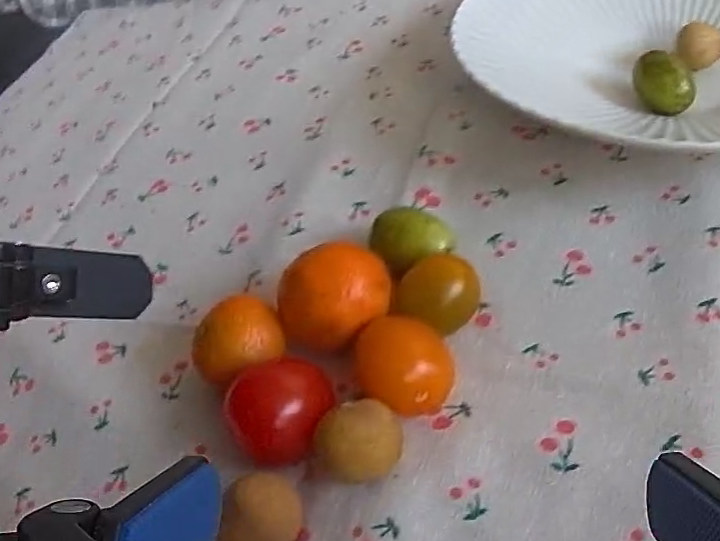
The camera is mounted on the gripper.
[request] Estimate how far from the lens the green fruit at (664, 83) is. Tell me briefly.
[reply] It's roughly 32.6 cm from the lens.
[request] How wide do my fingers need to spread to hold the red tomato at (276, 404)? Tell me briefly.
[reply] Maybe 3.2 cm.
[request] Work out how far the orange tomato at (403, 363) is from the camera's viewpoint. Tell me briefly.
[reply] Close to 24.5 cm.
